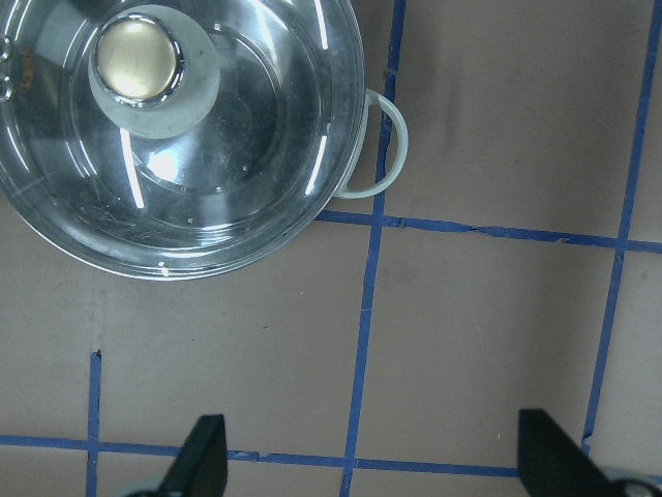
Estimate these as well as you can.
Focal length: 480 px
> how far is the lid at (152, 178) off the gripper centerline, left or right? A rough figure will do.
14 centimeters left to line up with the lid at (152, 178).
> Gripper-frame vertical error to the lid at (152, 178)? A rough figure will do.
You need 9 centimeters up.
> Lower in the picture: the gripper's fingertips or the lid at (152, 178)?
The gripper's fingertips are lower in the picture.
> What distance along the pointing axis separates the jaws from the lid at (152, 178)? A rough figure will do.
Looks like 20 centimeters.
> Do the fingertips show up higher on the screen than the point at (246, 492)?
Yes.
